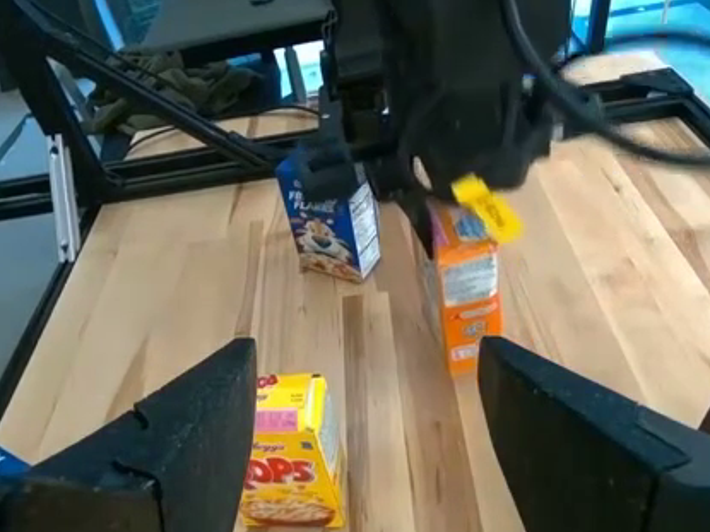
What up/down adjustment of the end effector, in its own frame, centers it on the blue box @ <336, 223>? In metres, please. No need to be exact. down 0.09
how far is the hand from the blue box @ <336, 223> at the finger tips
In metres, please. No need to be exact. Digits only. 0.40
